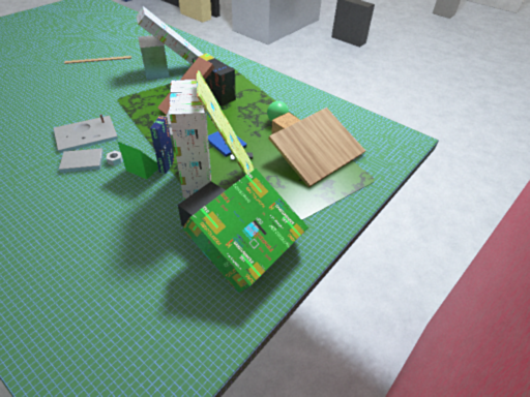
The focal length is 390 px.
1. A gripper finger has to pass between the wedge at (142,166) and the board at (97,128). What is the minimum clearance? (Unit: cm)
8.3
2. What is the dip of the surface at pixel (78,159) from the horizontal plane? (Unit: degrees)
0
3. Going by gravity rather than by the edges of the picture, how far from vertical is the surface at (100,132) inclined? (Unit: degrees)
89
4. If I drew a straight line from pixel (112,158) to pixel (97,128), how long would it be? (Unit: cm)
11.8
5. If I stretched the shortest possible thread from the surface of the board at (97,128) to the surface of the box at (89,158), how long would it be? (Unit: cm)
1.2
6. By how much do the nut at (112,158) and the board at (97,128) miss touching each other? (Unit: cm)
5.4
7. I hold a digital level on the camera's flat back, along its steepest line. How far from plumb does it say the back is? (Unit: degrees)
45
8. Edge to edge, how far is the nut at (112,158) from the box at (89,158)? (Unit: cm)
1.2
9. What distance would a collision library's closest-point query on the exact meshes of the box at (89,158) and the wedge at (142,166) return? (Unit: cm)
4.7
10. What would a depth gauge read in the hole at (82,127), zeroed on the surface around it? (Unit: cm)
0.5
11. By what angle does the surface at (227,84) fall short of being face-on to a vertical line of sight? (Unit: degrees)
90
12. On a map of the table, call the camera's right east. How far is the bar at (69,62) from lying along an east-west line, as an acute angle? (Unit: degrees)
15
